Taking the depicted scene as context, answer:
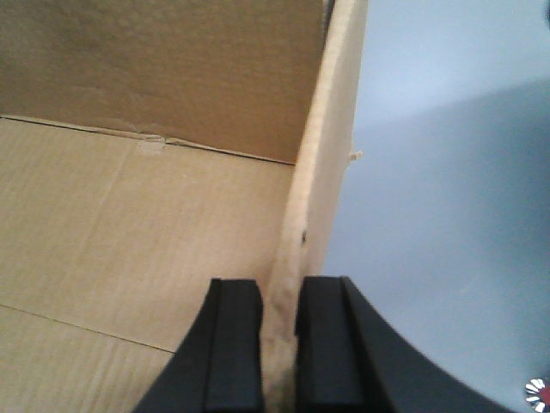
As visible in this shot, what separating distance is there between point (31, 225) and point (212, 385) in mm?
300

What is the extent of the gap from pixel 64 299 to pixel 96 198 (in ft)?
0.251

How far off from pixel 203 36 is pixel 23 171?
8.15 inches

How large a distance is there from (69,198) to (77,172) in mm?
22

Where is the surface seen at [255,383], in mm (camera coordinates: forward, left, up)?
(74, 3, -33)

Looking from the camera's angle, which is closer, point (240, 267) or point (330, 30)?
point (330, 30)

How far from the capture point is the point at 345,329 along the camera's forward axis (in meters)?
0.090

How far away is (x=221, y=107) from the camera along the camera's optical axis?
11.26 inches

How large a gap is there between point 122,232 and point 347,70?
0.701 feet

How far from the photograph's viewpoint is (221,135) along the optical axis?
314 mm

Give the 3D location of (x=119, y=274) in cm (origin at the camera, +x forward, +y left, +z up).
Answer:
(29.5, 10.7, -5.7)

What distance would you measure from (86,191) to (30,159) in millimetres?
63

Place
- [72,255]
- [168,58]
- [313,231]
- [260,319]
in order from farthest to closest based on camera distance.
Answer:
[72,255] → [168,58] → [313,231] → [260,319]

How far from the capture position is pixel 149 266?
0.971ft

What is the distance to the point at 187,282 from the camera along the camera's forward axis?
288mm

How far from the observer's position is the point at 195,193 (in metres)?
0.319

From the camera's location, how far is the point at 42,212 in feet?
1.063

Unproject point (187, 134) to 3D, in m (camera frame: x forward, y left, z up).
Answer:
(0.325, 0.066, 0.044)

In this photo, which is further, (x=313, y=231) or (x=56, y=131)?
(x=56, y=131)

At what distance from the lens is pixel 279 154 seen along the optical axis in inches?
12.46

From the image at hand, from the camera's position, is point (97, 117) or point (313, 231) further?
point (97, 117)

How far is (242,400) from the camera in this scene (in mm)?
70

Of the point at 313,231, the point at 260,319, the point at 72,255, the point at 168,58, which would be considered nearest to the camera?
the point at 260,319
